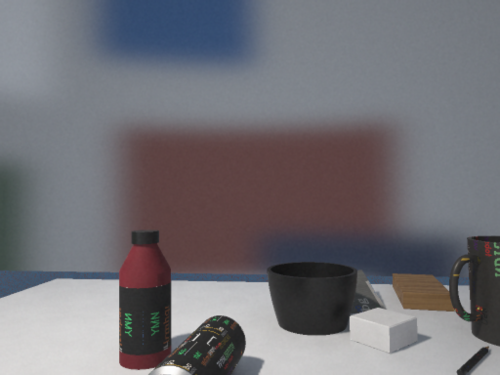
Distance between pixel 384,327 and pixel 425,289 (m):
0.224 m
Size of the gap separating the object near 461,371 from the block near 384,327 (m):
0.064 m
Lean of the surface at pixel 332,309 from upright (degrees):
12 degrees
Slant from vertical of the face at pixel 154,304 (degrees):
0 degrees
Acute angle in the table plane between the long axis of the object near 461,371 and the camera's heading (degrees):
46 degrees
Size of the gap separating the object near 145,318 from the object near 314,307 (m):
0.141 m
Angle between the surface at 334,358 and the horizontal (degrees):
0 degrees
